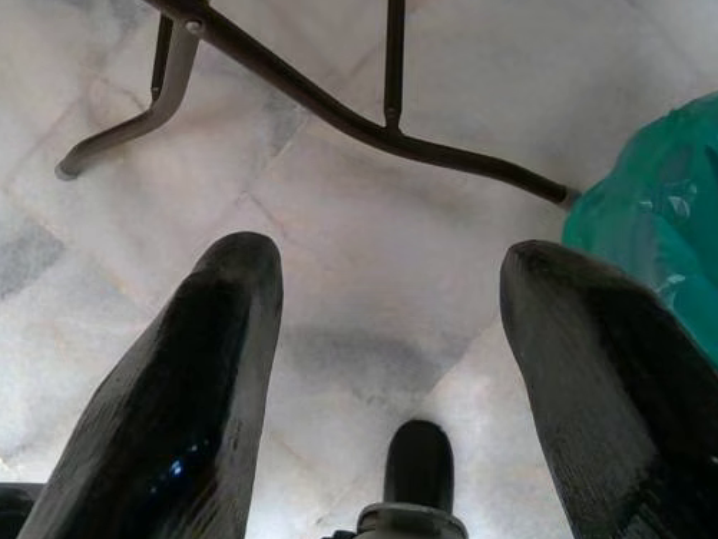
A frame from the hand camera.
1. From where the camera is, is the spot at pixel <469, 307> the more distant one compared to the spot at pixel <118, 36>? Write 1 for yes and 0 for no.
0
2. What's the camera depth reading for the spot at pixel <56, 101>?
Roughly 767 mm from the viewpoint.
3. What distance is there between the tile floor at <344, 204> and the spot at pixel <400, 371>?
206 mm or so.
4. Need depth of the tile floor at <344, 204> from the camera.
696 mm from the camera.
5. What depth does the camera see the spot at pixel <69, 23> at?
The camera is 789 mm from the spot at pixel <69, 23>.
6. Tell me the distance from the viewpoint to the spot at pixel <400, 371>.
Approximately 656 mm.
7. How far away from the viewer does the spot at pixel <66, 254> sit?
Roughly 725 mm from the viewpoint.
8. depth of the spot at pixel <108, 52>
Approximately 770 mm.
